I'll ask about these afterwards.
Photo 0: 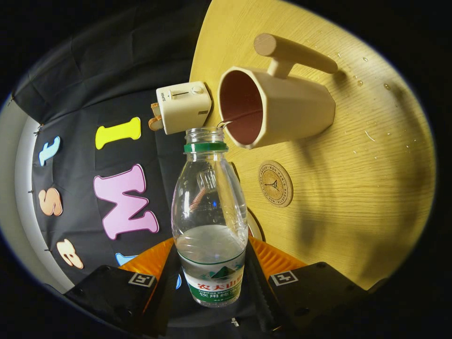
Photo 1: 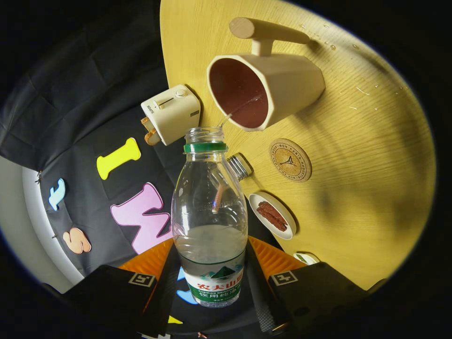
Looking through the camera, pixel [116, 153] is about 667mm away.
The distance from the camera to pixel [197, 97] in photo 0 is 385mm.
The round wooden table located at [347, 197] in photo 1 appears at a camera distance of 194mm.
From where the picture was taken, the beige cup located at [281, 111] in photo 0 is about 100mm away.
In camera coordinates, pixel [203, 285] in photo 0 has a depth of 92mm.
